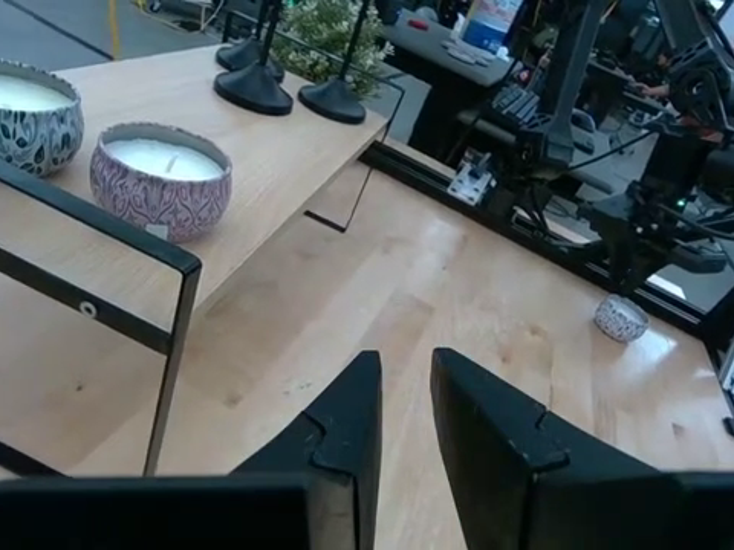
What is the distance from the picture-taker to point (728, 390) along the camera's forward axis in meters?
0.643

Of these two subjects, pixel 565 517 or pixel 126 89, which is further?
pixel 126 89

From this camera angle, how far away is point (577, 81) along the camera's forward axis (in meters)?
0.701

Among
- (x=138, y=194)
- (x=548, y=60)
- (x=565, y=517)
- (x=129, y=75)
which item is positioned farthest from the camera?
(x=548, y=60)

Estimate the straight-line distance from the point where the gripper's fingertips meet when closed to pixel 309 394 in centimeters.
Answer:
28.7

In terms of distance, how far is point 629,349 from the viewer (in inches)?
24.75

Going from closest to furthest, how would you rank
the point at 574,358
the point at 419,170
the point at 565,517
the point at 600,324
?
the point at 565,517 < the point at 574,358 < the point at 600,324 < the point at 419,170

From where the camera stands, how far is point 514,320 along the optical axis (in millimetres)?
584

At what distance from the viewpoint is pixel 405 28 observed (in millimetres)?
1163

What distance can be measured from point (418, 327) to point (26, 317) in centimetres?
33.5

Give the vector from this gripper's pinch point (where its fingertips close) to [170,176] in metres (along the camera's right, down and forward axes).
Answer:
(-0.096, -0.064, 0.111)

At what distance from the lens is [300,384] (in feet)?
1.270

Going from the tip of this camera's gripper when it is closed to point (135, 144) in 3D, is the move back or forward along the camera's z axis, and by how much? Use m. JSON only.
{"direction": "forward", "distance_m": 0.121}

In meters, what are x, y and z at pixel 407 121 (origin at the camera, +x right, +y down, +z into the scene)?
(0.090, -0.348, 1.127)

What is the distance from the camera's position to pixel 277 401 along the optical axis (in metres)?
0.365

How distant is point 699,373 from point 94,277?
2.352 feet

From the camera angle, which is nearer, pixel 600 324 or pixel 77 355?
pixel 77 355

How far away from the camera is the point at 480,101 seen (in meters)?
1.051

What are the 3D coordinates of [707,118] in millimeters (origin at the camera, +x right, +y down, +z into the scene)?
(357, -165, 526)

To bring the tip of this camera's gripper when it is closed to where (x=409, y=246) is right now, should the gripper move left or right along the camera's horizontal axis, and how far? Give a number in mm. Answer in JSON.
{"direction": "right", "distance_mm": 45}

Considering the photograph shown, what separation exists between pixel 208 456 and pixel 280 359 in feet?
0.343

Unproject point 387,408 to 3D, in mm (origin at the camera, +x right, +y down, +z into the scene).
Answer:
(16, 108, 400)

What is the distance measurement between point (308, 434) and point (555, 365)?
0.522 meters

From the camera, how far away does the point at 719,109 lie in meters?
0.518

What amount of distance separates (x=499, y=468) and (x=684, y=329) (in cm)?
81.2

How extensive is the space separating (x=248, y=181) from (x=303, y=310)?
0.178 m

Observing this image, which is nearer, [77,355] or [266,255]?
[77,355]
